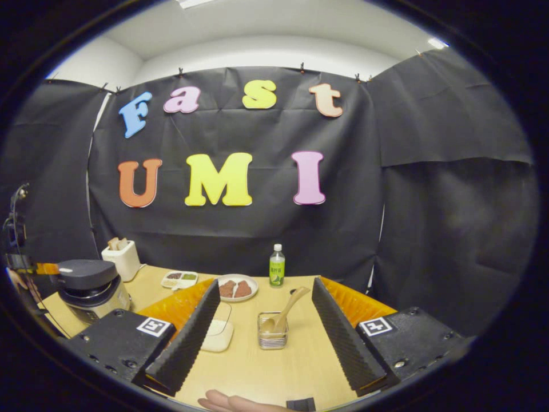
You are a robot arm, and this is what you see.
In camera coordinates, the point at column 264, row 114 has a depth of 36.2 in.
In camera coordinates, the point at column 380, row 243 has a depth of 37.5 in.
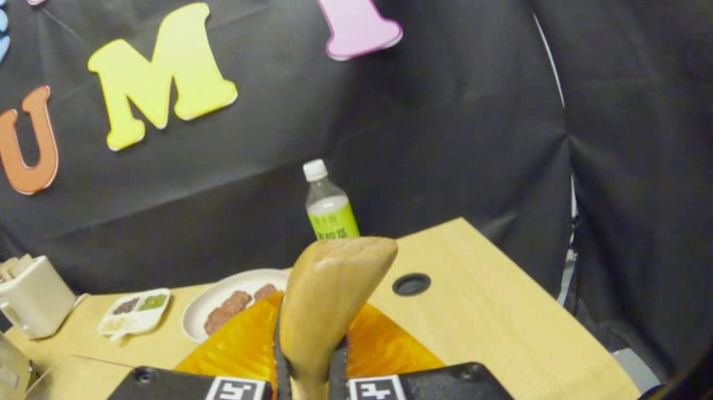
In camera coordinates, the point at column 566, row 251 has a depth of 32.7 in.
In camera coordinates, the point at column 100, row 265 has a depth of 25.5 in.
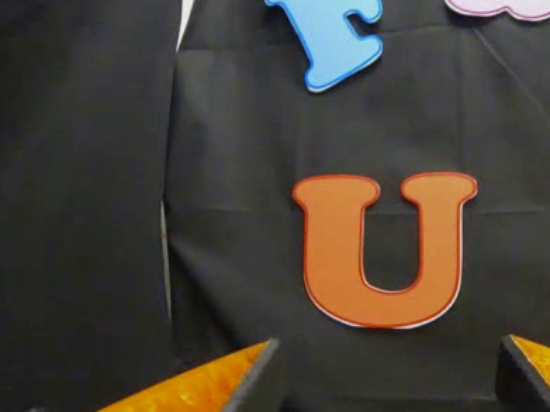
In camera coordinates, the point at column 348, row 325 has a depth of 27.7 in.
In camera coordinates, the point at column 148, row 38 has a depth of 34.3 in.
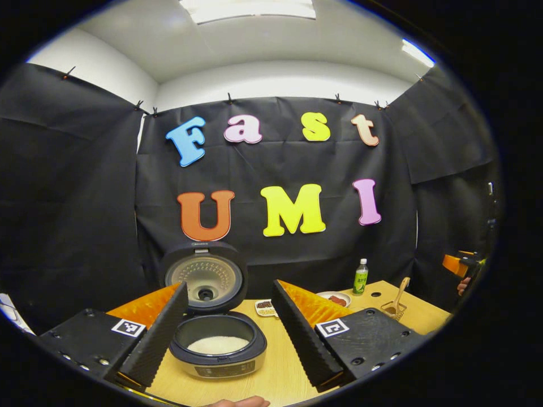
In camera coordinates, the point at column 251, row 97 has a depth of 42.1 in.
In camera coordinates, the point at column 207, row 103 has a depth of 39.1 in.
